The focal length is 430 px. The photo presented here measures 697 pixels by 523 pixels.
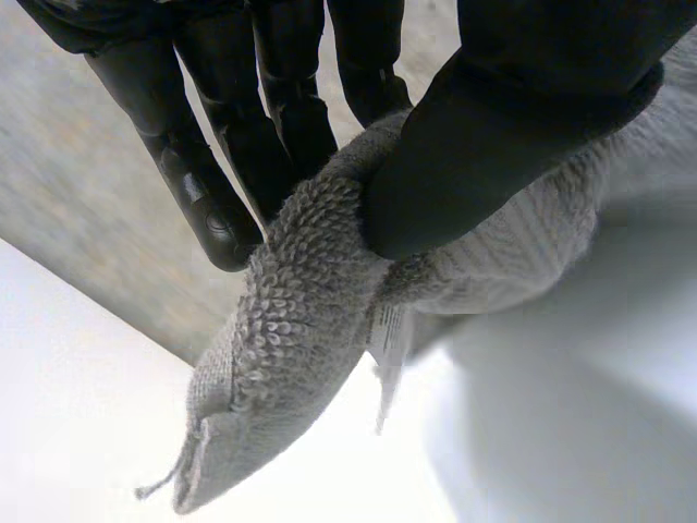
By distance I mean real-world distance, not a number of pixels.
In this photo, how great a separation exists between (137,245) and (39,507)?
0.371 m

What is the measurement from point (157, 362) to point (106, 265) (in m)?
0.164

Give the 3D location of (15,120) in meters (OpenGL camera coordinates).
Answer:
(-0.448, 0.195, -0.569)

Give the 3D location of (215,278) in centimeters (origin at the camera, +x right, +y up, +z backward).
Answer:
(-21.1, -2.1, -66.9)

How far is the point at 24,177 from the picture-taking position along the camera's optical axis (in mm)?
587

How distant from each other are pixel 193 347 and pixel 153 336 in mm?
63

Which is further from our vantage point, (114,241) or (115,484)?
(114,241)

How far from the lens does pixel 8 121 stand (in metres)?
0.568

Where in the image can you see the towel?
[317,316]

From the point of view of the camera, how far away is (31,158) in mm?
583

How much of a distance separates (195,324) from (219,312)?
0.042 m

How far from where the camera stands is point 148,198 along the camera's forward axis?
2.044 ft

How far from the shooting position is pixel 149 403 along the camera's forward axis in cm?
54.1

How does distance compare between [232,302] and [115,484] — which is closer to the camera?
[115,484]

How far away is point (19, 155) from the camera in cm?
57.9

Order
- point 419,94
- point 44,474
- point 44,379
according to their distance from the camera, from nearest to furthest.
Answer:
point 44,474, point 44,379, point 419,94

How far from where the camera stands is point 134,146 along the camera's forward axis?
1.978ft

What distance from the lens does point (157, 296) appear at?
0.659 metres
